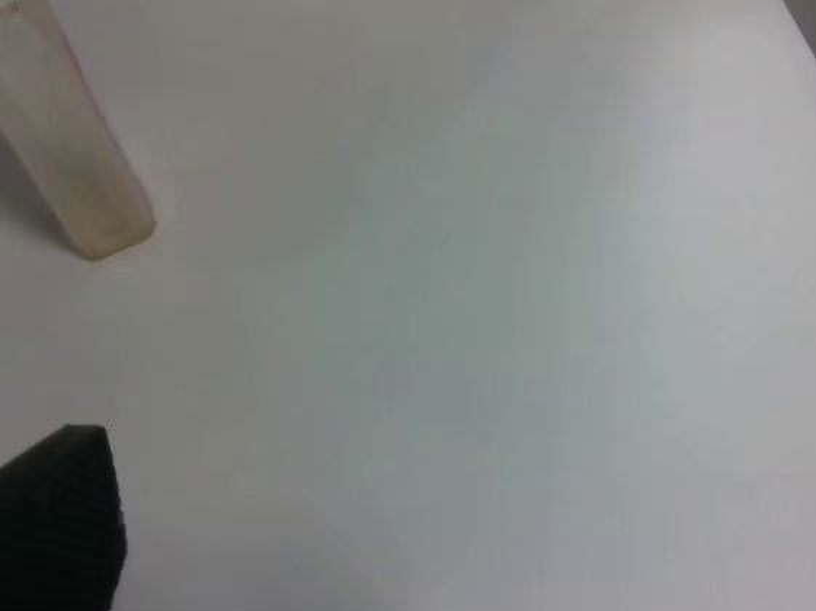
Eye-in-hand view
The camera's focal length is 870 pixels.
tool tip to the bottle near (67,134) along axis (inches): 13.5
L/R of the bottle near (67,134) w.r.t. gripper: left
